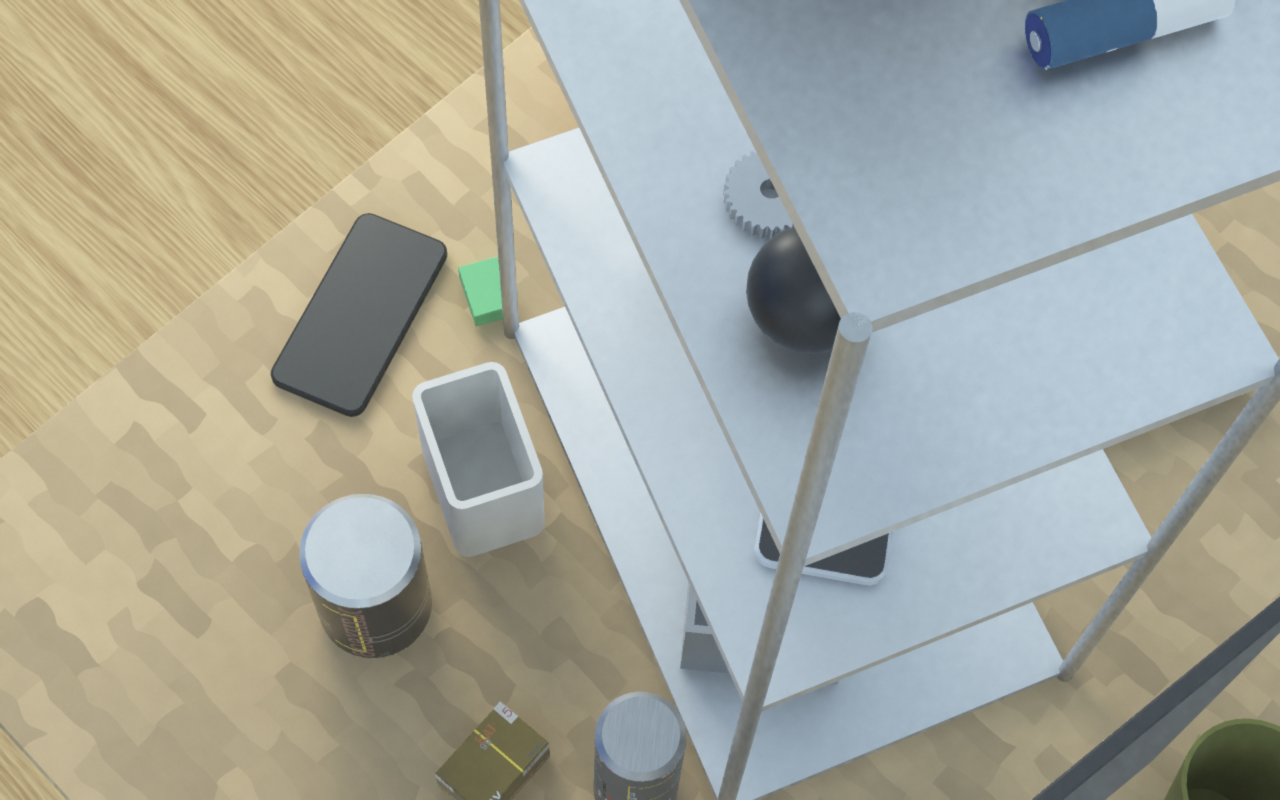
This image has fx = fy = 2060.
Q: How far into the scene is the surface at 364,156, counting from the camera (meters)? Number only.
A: 2.49
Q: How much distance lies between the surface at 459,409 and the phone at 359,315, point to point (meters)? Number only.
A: 0.12
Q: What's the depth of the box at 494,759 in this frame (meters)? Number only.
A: 1.28
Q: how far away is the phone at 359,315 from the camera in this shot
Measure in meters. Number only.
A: 1.43
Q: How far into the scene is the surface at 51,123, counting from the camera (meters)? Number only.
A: 2.49
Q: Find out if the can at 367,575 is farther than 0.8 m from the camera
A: Yes
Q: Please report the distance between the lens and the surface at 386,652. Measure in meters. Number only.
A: 1.33
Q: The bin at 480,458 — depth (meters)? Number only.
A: 1.40
